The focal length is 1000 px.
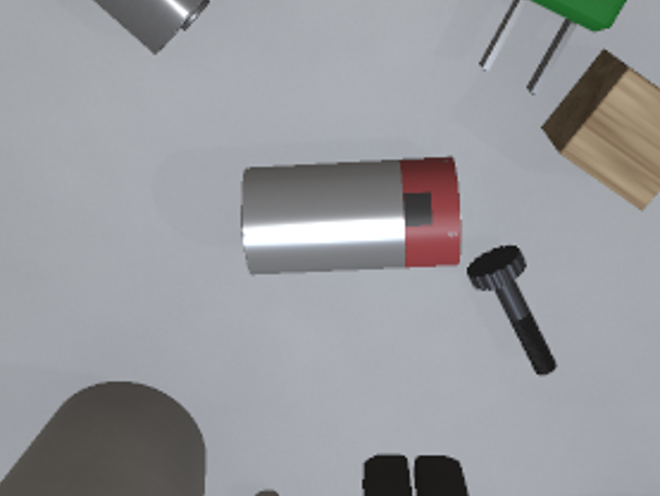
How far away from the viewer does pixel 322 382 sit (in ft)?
0.89

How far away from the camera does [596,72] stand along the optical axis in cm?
23.2

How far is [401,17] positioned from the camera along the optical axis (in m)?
0.24

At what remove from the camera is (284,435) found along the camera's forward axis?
0.28 meters

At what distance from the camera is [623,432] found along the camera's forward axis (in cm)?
27.5

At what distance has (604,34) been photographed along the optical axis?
0.775 ft

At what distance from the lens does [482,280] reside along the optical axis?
9.69 inches
